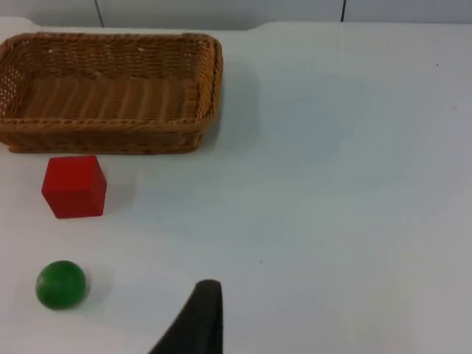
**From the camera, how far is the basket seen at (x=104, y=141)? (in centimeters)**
~52.7 cm

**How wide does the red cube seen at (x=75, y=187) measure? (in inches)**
~2.7 in

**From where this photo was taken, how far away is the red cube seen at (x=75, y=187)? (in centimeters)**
~46.0 cm

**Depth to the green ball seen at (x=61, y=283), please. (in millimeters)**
~404 mm

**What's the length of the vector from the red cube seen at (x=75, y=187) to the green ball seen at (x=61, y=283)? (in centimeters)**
~10.3 cm

